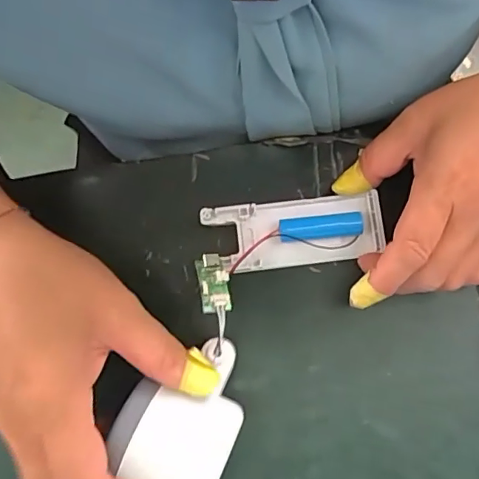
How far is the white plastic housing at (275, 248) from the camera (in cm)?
30.0
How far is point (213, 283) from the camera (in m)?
0.269
